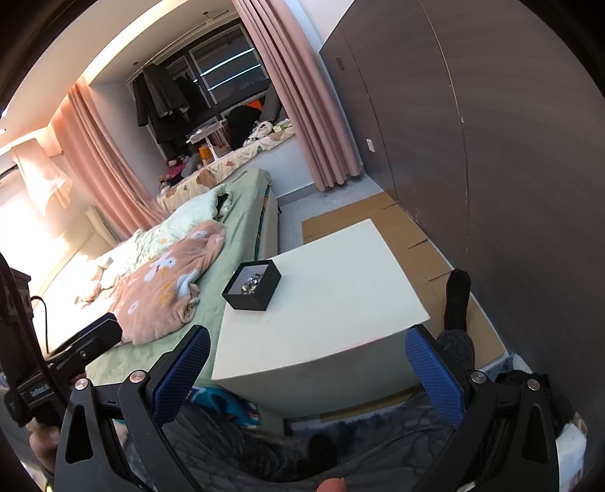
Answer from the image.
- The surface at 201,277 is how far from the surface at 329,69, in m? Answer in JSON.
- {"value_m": 1.696}
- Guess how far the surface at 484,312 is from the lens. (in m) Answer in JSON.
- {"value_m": 0.661}
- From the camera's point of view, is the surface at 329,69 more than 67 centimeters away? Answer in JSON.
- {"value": true}
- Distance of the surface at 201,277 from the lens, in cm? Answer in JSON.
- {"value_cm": 76.5}
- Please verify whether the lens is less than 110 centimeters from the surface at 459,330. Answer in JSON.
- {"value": true}
